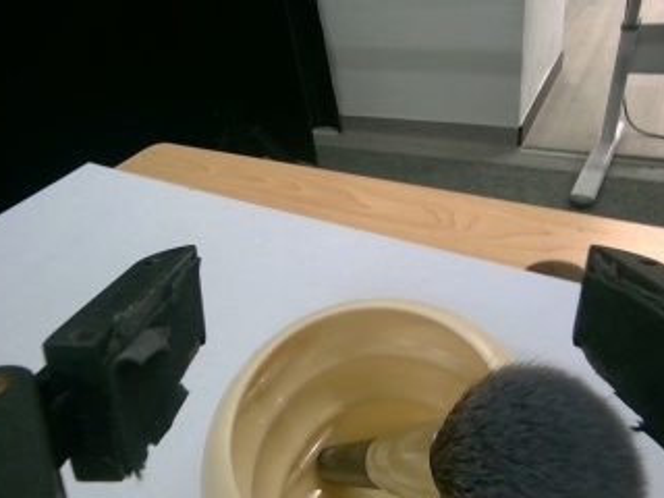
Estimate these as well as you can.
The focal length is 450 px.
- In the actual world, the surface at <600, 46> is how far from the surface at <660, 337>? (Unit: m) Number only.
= 2.539
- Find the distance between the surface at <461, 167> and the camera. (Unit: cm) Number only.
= 154.1
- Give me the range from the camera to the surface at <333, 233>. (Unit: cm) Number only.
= 36.0
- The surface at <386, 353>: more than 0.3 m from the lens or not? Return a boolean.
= false
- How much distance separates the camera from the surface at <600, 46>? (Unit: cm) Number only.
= 207.6
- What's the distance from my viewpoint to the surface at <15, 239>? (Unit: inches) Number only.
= 17.8
